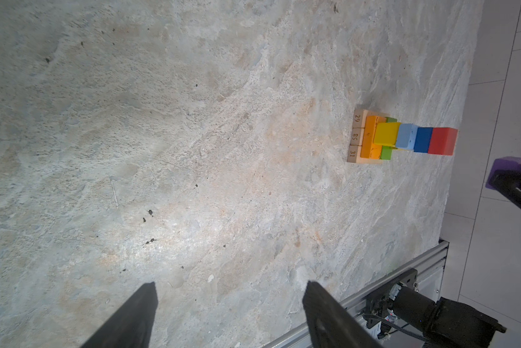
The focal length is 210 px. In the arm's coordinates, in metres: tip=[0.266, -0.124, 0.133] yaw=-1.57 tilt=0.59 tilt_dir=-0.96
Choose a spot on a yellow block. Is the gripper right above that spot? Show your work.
Yellow block: pixel (385, 135)
Where the gripper would land: (165, 212)
Offset right in the picture ≈ 0.292 m
Offset up in the picture ≈ 0.071 m
Picture right, in the arm's axes = (cos(yaw), sin(yaw)) = (cos(-1.57), sin(-1.57)) = (0.001, -1.000)
Picture up, in the arm's axes = (-sin(yaw), cos(yaw)) = (1.000, 0.001)
Move = offset right × picture right + offset up × picture up = 0.292 × (0.001, -1.000) + 0.071 × (1.000, 0.001) = (0.071, -0.292) m
Goal = tip + move = (0.266, -0.124) + (0.071, -0.292) = (0.337, -0.416) m
Length of the move = √(0.071² + (-0.292)²) = 0.301 m
Lined up (within 0.02 m)? 0.301 ≥ 0.02, so no
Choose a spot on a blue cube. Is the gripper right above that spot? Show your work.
Blue cube: pixel (425, 131)
Where the gripper would land: (165, 212)
Offset right in the picture ≈ 0.306 m
Offset up in the picture ≈ 0.075 m
Picture right, in the arm's axes = (cos(yaw), sin(yaw)) = (cos(-1.57), sin(-1.57)) = (0.001, -1.000)
Picture up, in the arm's axes = (-sin(yaw), cos(yaw)) = (1.000, 0.001)
Move = offset right × picture right + offset up × picture up = 0.306 × (0.001, -1.000) + 0.075 × (1.000, 0.001) = (0.075, -0.306) m
Goal = tip + move = (0.266, -0.124) + (0.075, -0.306) = (0.341, -0.430) m
Length of the move = √(0.075² + (-0.306)²) = 0.315 m
Lined up (within 0.02 m)? 0.315 ≥ 0.02, so no
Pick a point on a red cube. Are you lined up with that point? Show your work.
Red cube: pixel (443, 139)
Where the gripper would land: (165, 212)
Offset right in the picture ≈ 0.305 m
Offset up in the picture ≈ 0.066 m
Picture right, in the arm's axes = (cos(yaw), sin(yaw)) = (cos(-1.57), sin(-1.57)) = (0.001, -1.000)
Picture up, in the arm's axes = (-sin(yaw), cos(yaw)) = (1.000, 0.001)
Move = offset right × picture right + offset up × picture up = 0.305 × (0.001, -1.000) + 0.066 × (1.000, 0.001) = (0.066, -0.305) m
Goal = tip + move = (0.266, -0.124) + (0.066, -0.305) = (0.332, -0.429) m
Length of the move = √(0.066² + (-0.305)²) = 0.312 m
Lined up (within 0.02 m)? 0.312 ≥ 0.02, so no
